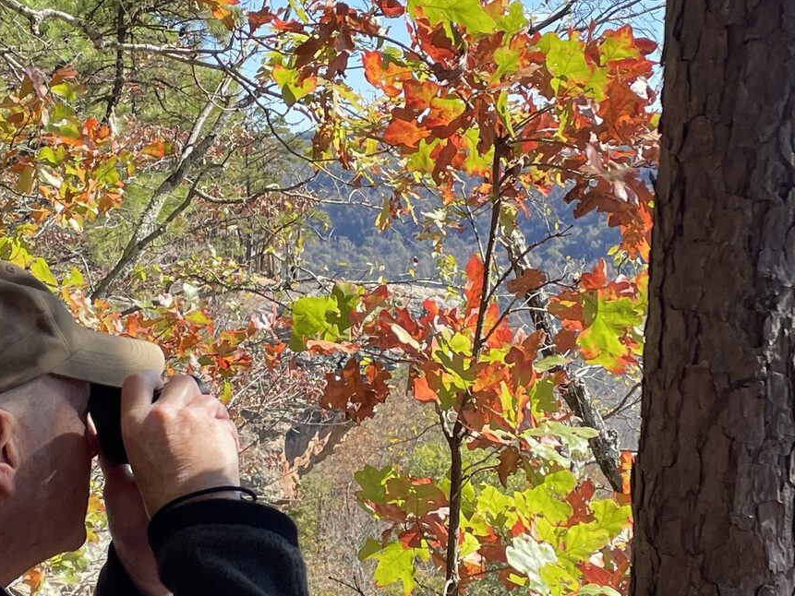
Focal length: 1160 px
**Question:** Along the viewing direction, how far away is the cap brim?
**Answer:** approx. 917 mm

